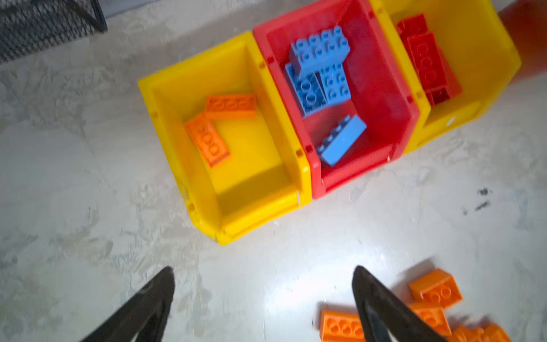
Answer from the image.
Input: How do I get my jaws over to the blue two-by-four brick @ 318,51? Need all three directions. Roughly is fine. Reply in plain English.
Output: 67 mm to the right, 97 mm up and 189 mm forward, gripper frame.
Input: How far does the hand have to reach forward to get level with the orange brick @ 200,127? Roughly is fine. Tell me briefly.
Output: I'd say 180 mm.
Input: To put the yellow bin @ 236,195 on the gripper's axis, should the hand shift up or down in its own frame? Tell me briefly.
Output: Go down.
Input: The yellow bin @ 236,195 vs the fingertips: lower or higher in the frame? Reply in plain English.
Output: The yellow bin @ 236,195 is higher in the frame.
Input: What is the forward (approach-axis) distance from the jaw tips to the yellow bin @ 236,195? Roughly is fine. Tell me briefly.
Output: About 150 mm, forward only.
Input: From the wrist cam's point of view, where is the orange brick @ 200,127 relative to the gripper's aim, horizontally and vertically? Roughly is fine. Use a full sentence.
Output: Move the gripper 77 mm to the left and 17 mm up.
